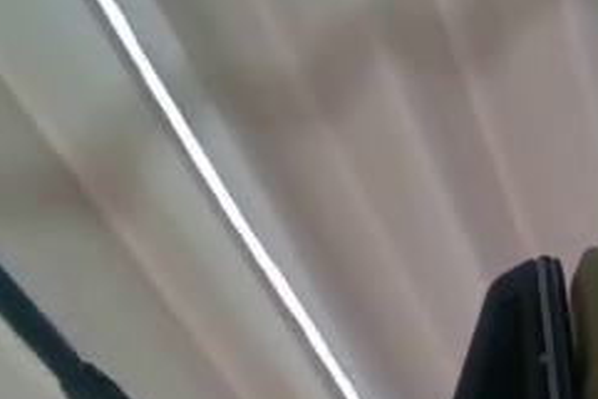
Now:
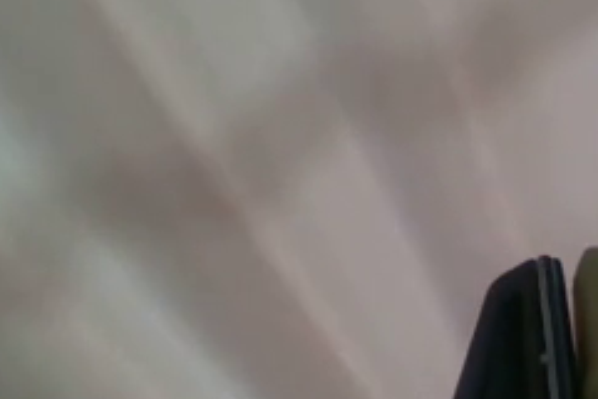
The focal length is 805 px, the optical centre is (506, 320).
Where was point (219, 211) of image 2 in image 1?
[461, 59]
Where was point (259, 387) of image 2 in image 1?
[465, 214]
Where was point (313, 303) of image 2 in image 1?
[512, 150]
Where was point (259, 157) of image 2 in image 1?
[497, 17]
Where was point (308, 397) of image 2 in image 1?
[496, 233]
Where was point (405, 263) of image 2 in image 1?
[586, 121]
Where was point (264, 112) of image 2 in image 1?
out of view
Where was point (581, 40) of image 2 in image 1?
out of view
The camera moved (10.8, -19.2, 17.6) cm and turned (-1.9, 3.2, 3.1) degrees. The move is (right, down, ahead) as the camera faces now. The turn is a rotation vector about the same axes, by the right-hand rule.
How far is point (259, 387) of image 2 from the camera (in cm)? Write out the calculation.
Same point in image 1: (465, 214)
Lens distortion: small
Without the rotation = (465, 214) rotated by (1.9, -3.2, -3.1) degrees = (413, 190)
Disparity in y = 190 - 387 = -197 px
Pixels from centre = 190 - 320 = -130 px
Depth = (focal length · move down - pixels from centre · move ahead) / disparity = (805 · (-19.2) - (-130) · 17.6) / (-197) = (-15456 - (-2288)) / (-197) = -13168 / (-197) = 66.8 cm
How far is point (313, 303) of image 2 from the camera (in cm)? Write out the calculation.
Same point in image 1: (512, 150)
Lens distortion: small
Without the rotation = (512, 150) rotated by (1.9, -3.2, -3.1) degrees = (457, 123)
Disparity in y = 123 - 303 = -180 px
Pixels from centre = 123 - 320 = -197 px
Depth = (focal length · move down - pixels from centre · move ahead) / disparity = (805 · (-19.2) - (-197) · 17.6) / (-180) = (-15456 - (-3467.2)) / (-180) = -11988.8 / (-180) = 66.6 cm
